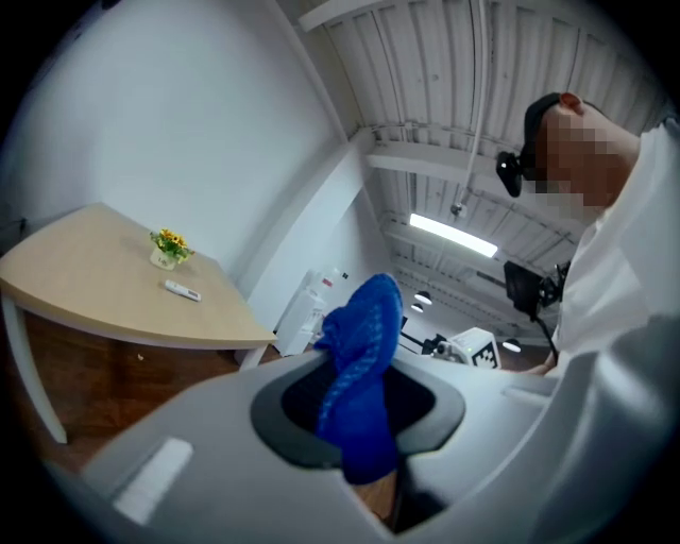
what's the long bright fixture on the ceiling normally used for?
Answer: It's normally used to light up the room.
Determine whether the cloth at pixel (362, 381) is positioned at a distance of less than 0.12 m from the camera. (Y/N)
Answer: Y
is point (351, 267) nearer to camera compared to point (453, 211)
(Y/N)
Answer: N
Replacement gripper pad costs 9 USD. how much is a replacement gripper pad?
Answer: A replacement gripper pad costs 9 USD.
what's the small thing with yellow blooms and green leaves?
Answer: It's a small potted plant with yellow flowers.
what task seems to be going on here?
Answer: A person wearing head-mounted gear seems to be working with a robot or gripper to handle a blue item.
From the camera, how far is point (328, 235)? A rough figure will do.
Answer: ~1.8 m
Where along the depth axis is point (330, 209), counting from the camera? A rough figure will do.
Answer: ~1.6 m
